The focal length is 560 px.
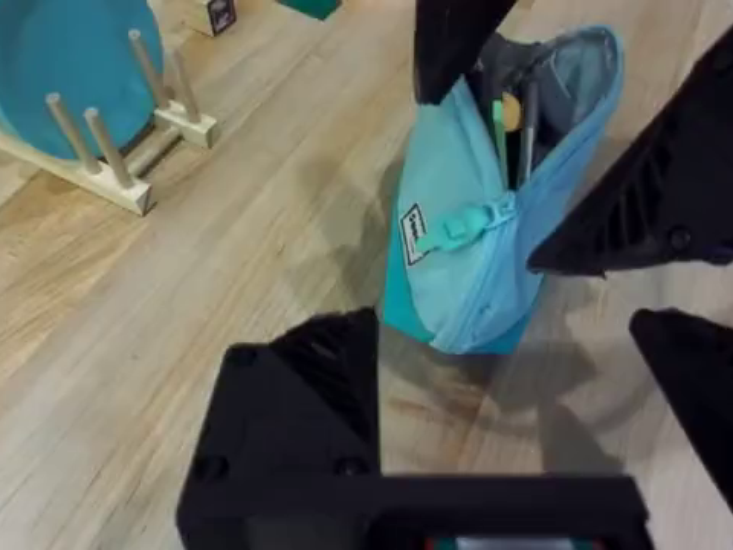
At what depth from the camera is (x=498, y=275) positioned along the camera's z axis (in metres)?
0.256

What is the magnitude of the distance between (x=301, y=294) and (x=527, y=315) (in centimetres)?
13.0

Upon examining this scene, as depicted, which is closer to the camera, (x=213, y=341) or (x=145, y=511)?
(x=145, y=511)

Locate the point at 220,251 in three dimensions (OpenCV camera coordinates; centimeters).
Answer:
(-8.9, -1.4, 34.2)

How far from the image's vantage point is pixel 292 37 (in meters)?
0.453

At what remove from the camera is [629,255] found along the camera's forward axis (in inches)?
6.60

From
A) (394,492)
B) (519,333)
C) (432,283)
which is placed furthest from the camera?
(519,333)

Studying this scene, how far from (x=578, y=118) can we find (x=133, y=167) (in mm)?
280

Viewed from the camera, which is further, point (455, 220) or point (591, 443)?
point (591, 443)

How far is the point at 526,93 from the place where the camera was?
37.8 centimetres

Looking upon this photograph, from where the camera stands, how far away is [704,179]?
146mm

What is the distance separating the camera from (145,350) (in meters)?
0.307

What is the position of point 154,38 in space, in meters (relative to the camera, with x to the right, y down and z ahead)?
(-0.135, -0.151, 0.362)

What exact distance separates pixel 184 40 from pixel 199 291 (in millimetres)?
233

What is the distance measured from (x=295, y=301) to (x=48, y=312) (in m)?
0.138

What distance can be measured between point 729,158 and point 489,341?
0.529 feet

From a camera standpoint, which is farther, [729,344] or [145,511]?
[145,511]

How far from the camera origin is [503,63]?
0.389 m

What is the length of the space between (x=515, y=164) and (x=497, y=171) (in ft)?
0.330

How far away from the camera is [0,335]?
30.9 centimetres

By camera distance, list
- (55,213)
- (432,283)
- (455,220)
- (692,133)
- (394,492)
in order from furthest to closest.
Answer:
(55,213) → (432,283) → (455,220) → (692,133) → (394,492)

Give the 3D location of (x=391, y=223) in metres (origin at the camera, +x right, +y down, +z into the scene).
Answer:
(0.015, -0.030, 0.325)

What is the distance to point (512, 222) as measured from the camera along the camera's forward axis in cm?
24.7
